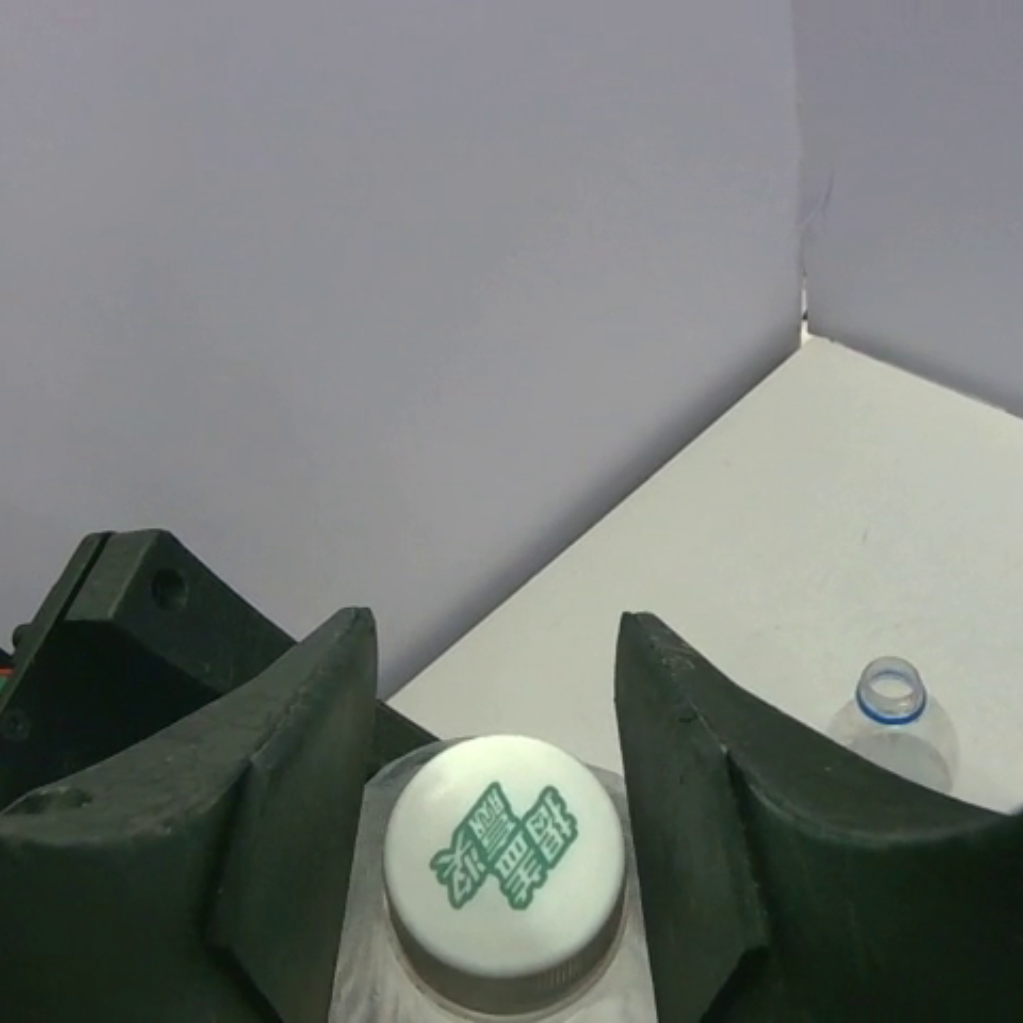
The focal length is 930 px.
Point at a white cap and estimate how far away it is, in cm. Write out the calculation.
Position in the image: (501, 830)
Edges: (386, 873), (623, 873)
Span in the image = 623 - 386 = 237 px
Actual span ~ 2.8 cm
Depth = focal length * actual span / span in the image = 930 * 2.8 / 237 = 11.0 cm
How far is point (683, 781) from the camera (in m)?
0.09
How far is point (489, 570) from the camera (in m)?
0.79
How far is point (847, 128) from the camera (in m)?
0.77
